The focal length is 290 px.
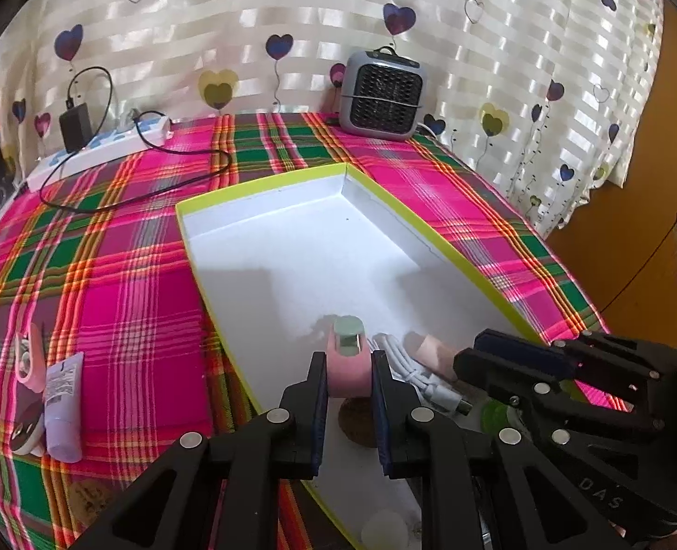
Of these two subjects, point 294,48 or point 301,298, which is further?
point 294,48

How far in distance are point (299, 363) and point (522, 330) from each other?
0.450 feet

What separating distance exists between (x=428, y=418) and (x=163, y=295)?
0.558 feet

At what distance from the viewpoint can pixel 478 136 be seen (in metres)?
0.518

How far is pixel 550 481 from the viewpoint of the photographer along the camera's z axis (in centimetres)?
4.1

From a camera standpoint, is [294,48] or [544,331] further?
[294,48]

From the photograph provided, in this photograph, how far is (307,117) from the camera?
0.422m

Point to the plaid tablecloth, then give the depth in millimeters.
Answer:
[130, 268], 171 millimeters

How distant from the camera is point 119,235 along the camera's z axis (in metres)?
0.191

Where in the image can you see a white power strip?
(92, 155)

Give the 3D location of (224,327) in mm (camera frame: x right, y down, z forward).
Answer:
(-66, 30, 156)

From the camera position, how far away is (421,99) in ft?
1.137

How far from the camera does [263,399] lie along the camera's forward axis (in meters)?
0.132

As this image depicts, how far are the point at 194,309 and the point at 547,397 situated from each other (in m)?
0.189

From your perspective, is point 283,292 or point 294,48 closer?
point 283,292

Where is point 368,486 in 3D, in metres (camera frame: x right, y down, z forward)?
(0.013, 0.099, 0.108)

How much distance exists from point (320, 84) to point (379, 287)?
394 mm

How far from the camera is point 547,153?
572 millimetres

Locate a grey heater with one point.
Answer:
[382, 94]

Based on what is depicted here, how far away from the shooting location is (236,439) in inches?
2.69

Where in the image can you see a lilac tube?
(62,405)

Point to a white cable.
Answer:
[418, 370]
